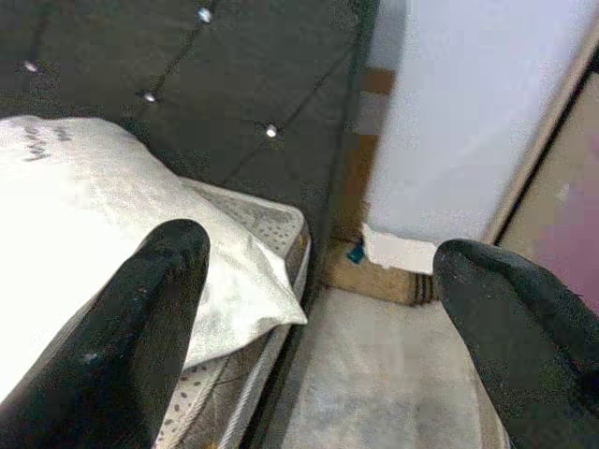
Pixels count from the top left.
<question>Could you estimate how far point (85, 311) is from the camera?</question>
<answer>Around 6.3 cm.</answer>
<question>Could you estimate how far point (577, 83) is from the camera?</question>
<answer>Around 87.7 cm.</answer>
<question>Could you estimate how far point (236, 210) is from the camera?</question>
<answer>Around 75.9 cm.</answer>
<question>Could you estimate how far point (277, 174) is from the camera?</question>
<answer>Around 76.6 cm.</answer>
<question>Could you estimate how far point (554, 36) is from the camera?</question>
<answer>Around 88.9 cm.</answer>
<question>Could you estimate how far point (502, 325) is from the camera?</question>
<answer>Around 7.5 cm.</answer>
